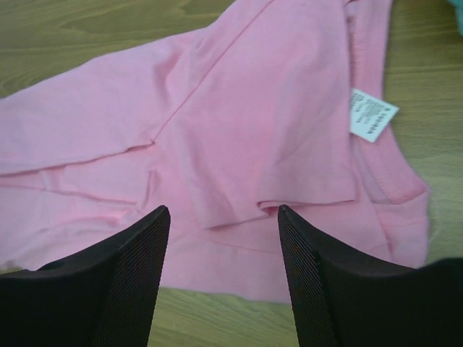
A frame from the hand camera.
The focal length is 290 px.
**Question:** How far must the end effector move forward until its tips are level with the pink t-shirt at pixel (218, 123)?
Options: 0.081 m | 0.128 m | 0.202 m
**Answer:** 0.128 m

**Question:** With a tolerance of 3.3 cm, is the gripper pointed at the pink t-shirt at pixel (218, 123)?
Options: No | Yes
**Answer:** No

